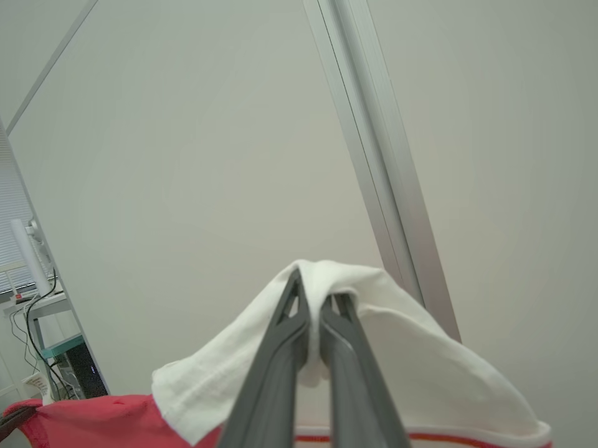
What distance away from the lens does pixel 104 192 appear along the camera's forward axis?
0.67 meters

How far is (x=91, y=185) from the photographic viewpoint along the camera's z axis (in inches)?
26.80

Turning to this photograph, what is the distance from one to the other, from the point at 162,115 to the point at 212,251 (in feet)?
0.81

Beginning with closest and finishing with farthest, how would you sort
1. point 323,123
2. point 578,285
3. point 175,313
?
point 578,285 → point 323,123 → point 175,313

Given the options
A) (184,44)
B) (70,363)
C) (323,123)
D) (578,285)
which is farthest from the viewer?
(70,363)

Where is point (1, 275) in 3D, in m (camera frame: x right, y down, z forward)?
(-1.965, 0.342, 1.999)

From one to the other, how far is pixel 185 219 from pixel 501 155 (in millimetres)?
495

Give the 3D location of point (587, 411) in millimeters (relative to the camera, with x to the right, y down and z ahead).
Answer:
(308, 200, 289)

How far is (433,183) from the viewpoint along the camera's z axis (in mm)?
351

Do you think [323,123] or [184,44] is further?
[184,44]

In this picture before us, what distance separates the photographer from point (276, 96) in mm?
437

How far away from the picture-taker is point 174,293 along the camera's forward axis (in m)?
0.63

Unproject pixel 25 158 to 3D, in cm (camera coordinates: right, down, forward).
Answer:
(-69.8, -16.7, 79.7)

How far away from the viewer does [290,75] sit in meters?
0.42

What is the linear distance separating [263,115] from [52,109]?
552mm

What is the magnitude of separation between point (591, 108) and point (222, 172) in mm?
461

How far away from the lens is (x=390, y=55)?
357mm

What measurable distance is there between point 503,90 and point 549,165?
87 mm

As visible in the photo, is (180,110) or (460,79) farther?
(180,110)

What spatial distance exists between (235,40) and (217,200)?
23.7 cm

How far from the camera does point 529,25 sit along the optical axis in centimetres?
28.5

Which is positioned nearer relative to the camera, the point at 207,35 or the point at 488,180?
the point at 488,180

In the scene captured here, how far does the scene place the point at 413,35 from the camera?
0.34 m
